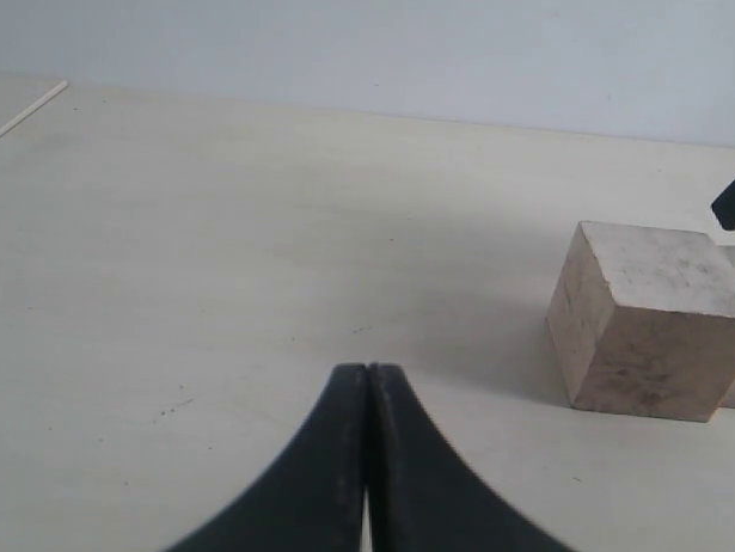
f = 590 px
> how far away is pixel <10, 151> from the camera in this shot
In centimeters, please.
54.0 cm
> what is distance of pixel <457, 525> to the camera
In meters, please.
0.067 m
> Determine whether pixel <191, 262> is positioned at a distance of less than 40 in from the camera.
yes
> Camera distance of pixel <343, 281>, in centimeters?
41.8 cm
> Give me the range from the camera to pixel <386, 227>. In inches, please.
18.7 in
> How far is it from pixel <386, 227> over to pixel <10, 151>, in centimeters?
35.7 cm
